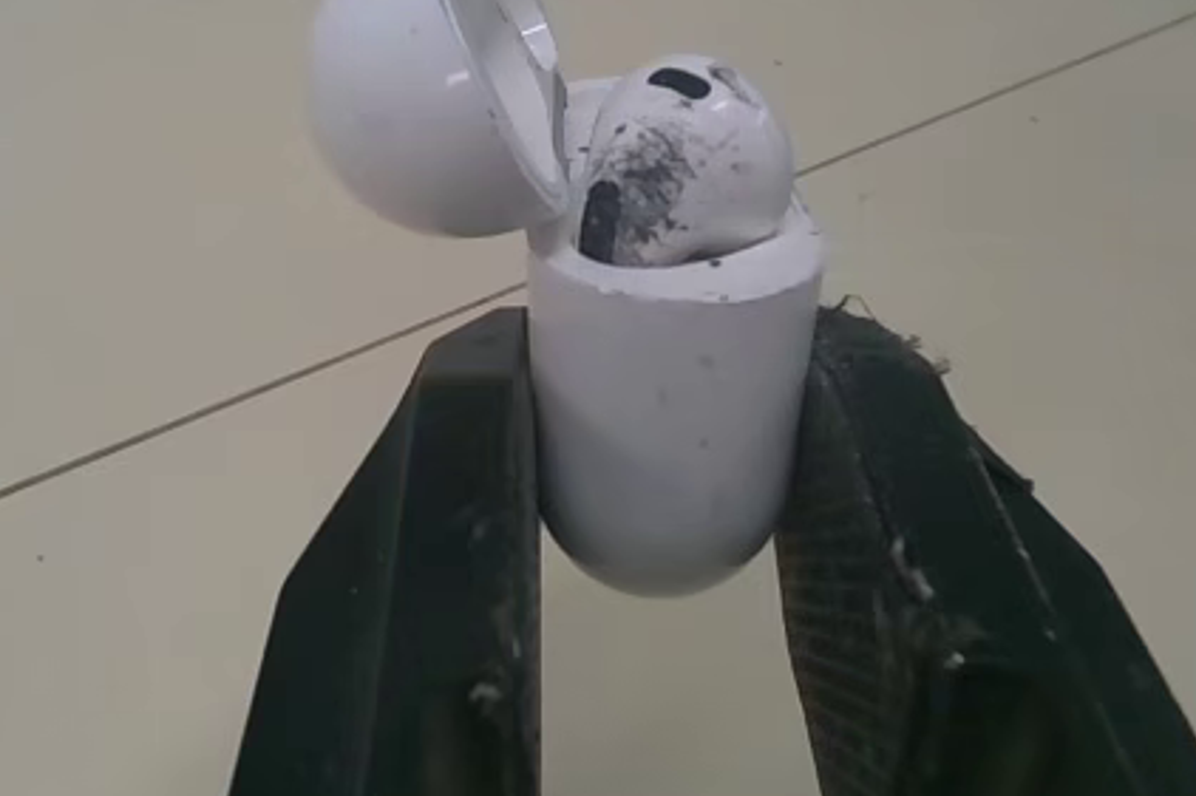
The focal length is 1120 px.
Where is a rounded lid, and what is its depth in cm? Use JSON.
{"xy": [435, 100], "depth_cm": 6.6}
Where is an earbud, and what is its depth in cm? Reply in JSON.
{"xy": [687, 171], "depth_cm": 7.1}
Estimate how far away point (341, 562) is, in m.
0.06
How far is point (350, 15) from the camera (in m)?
0.07
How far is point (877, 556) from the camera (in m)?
0.06
